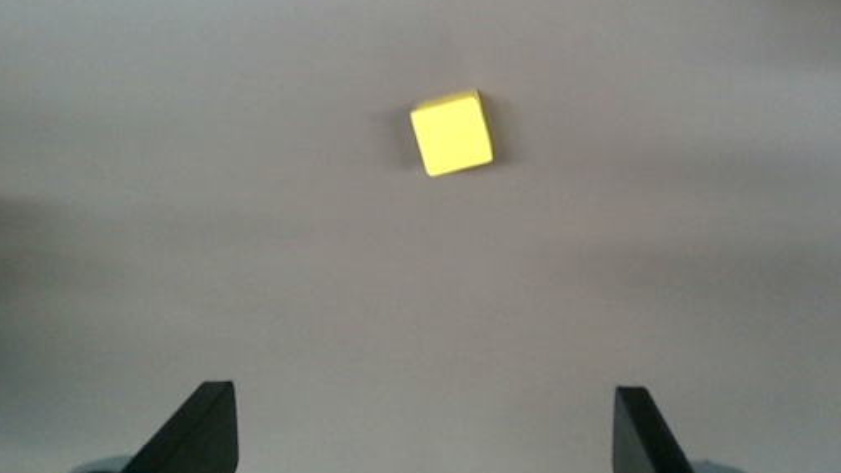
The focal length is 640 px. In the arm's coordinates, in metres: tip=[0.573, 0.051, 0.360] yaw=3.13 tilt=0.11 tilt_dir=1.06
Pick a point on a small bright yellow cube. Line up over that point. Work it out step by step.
Small bright yellow cube: at (453, 136)
Spot straight below the gripper: (476, 160)
Error right in the picture ~ -0.016 m
Error up in the picture ~ 0.018 m
Picture right, in the arm's axes = (cos(yaw), sin(yaw)) = (cos(3.13), sin(3.13)) = (-1.000, 0.012)
Picture up, in the arm's axes = (-sin(yaw), cos(yaw)) = (-0.012, -1.000)
Move = error right * picture right + error up * picture up = -0.016 * (-1.000, 0.012) + 0.018 * (-0.012, -1.000) = (0.016, -0.018) m
New position = tip + move = (0.573, 0.051) + (0.016, -0.018) = (0.589, 0.033) m
Distance to move = sqrt(0.016**2 + (-0.018)**2) = 0.024 m
Lined up before the move (within 0.02 m)? 0.024 >= 0.02, so no
